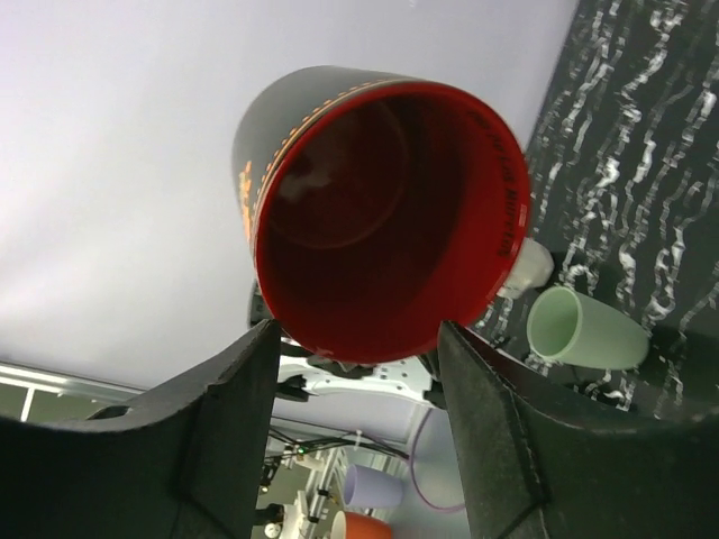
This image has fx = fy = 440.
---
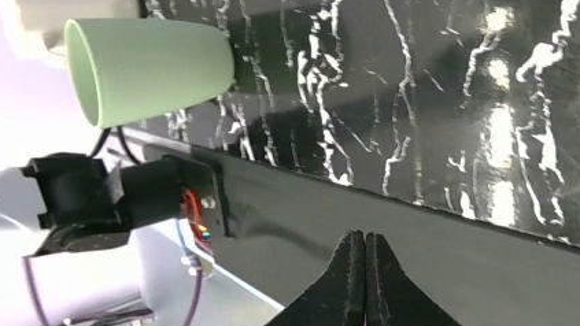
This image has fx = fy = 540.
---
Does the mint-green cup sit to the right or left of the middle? left
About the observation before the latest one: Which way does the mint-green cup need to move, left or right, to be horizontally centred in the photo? left
